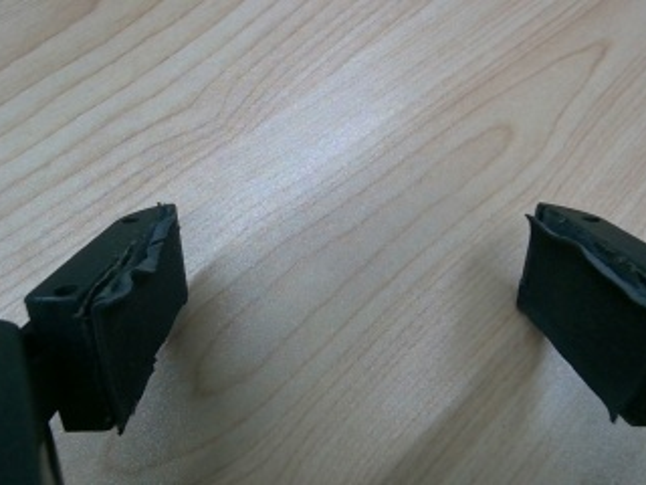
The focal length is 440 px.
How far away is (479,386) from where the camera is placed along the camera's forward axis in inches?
3.62

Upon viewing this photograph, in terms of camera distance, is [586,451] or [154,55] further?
[154,55]

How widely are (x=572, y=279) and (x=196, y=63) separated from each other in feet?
0.38

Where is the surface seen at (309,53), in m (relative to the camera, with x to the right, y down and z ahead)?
(-0.004, -0.057, 0.132)

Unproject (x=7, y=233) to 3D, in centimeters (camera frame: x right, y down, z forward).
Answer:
(-7.8, -0.2, 10.7)

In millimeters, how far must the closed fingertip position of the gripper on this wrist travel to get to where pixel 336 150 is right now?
28

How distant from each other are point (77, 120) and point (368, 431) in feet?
0.36

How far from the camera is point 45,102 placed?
0.12 meters

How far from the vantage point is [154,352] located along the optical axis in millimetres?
76

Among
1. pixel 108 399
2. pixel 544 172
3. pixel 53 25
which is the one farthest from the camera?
pixel 53 25

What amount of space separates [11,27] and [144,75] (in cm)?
5.0

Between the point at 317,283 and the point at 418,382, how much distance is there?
0.101ft

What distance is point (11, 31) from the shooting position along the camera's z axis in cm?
13.6

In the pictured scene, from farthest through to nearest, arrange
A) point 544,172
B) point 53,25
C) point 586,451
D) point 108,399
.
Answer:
point 53,25, point 544,172, point 586,451, point 108,399

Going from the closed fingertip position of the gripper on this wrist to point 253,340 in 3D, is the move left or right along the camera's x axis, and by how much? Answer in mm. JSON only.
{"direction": "left", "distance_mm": 26}

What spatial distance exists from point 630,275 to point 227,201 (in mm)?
85

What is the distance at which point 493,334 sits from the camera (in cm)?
9.7

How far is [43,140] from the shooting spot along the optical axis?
0.390ft

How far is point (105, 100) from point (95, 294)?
84mm

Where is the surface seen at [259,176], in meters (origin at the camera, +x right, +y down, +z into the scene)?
(-0.016, -0.017, 0.114)

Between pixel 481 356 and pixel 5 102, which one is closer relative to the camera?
pixel 481 356

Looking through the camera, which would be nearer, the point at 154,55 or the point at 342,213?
the point at 342,213

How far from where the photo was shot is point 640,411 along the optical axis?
0.06 meters

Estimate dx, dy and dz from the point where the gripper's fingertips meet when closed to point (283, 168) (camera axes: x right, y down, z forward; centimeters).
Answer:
(-2.1, -2.1, 0.3)

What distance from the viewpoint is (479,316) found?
98 millimetres

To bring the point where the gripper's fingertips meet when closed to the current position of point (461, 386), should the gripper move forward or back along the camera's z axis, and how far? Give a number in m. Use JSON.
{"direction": "back", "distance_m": 0.020}

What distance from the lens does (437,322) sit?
9.8 centimetres
